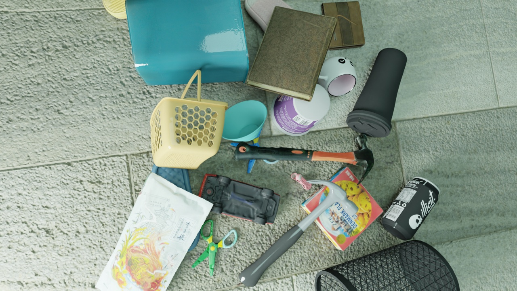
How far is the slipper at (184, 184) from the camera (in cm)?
80.1
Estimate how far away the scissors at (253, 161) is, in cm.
87.6
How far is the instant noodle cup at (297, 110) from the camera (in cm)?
85.1
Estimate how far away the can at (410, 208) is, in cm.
90.9
